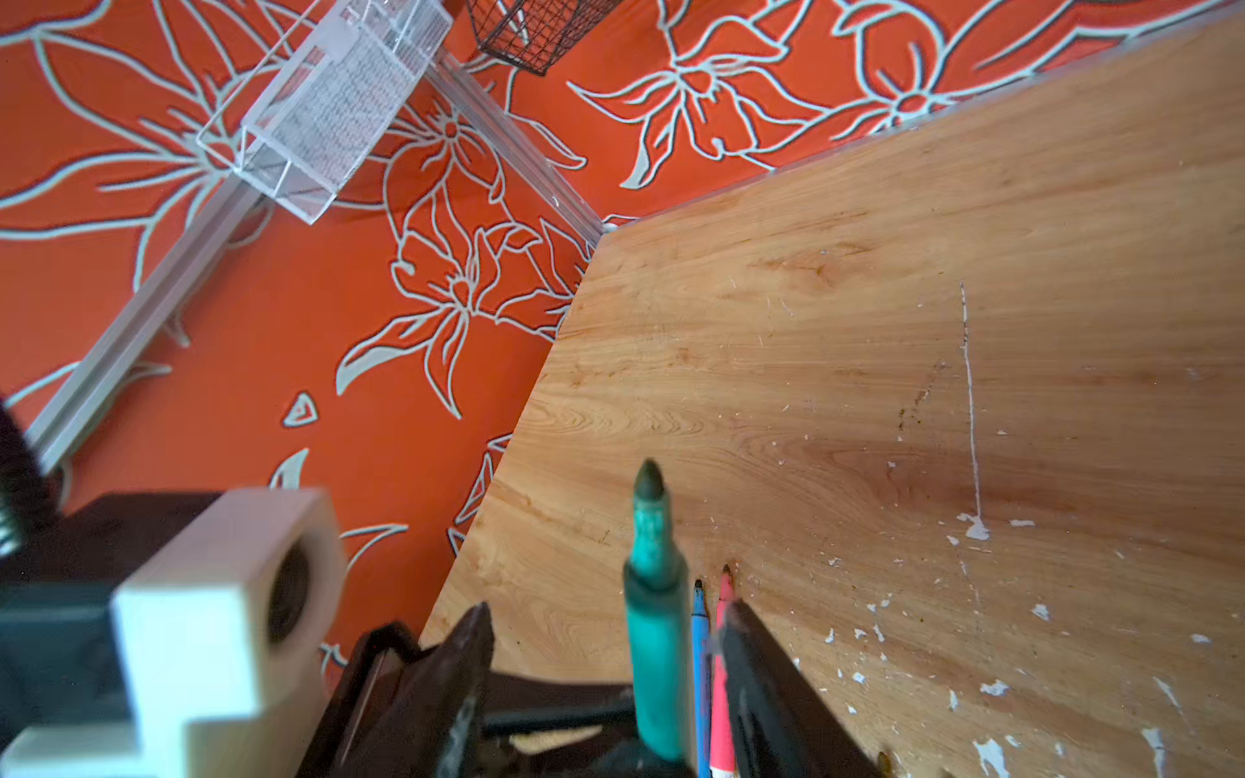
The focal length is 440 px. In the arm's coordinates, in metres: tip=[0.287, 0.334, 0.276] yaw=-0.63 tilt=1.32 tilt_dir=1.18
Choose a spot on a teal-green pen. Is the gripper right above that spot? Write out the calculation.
Teal-green pen: pixel (654, 574)
Spot straight below the gripper: (627, 633)
Gap right in the image ≈ 0.016 m
Gap up in the image ≈ 0.005 m
Image right, in the arm's axes = (cos(yaw), sin(yaw)) = (cos(-0.63), sin(-0.63)) = (0.808, -0.589)
Image up, in the arm's axes = (-sin(yaw), cos(yaw)) = (0.589, 0.808)
Move = gap right × image right + gap up × image up = 0.016 × (0.808, -0.589) + 0.005 × (0.589, 0.808) = (0.016, -0.005) m
Target = tip + move = (0.287, 0.334) + (0.016, -0.005) = (0.303, 0.329) m
Length of the move = √(0.016² + (-0.005)²) = 0.017 m
Lined up (within 0.02 m)? 0.017 < 0.02, so yes
